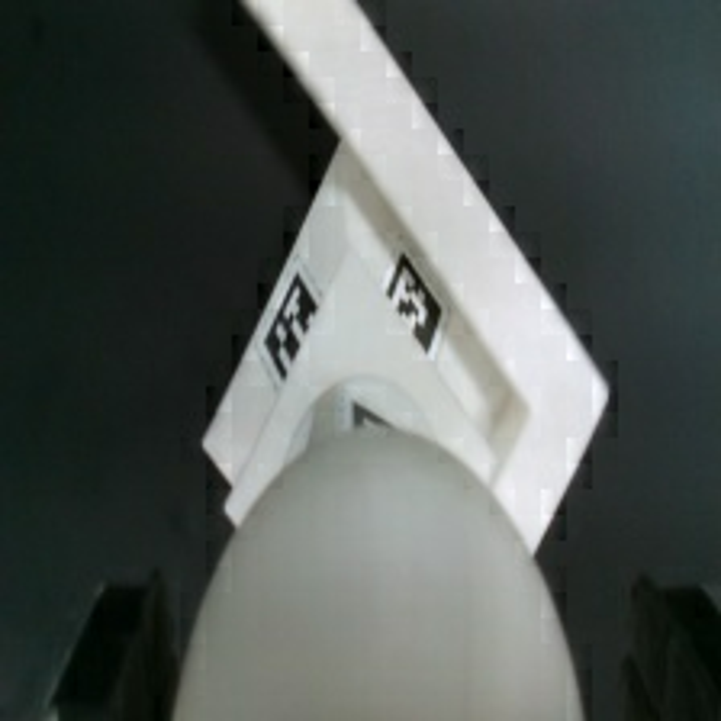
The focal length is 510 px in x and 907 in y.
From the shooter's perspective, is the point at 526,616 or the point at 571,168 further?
the point at 571,168

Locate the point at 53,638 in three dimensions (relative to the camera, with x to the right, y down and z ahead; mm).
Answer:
(-129, 66, 210)

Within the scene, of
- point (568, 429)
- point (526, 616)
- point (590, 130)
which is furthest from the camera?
point (590, 130)

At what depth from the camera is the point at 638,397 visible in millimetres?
210

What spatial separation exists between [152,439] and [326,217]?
3.44 inches

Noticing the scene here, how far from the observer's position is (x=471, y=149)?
201 mm

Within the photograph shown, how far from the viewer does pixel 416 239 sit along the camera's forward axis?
174 mm

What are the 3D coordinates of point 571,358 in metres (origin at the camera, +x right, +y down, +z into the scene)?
(0.073, 0.001, 0.180)

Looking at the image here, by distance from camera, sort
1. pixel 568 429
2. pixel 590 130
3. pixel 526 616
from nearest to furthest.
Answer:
pixel 526 616 < pixel 568 429 < pixel 590 130

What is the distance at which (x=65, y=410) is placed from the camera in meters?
0.204

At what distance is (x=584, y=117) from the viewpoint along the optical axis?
0.202 metres

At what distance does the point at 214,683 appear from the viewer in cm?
7.1

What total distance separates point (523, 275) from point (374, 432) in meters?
0.111

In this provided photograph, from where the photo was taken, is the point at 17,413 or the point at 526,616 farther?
the point at 17,413

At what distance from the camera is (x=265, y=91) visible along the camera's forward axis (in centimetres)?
19.7

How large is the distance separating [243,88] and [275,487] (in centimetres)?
14.1

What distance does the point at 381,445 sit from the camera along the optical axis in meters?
0.079

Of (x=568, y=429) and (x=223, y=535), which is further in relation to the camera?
(x=223, y=535)

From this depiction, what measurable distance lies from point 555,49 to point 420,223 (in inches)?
2.92

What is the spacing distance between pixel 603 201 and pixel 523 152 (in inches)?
1.36

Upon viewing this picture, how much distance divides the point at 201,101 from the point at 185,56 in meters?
0.011

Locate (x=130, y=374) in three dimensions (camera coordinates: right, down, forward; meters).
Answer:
(-0.094, 0.005, 0.203)

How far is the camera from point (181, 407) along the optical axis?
0.672 feet
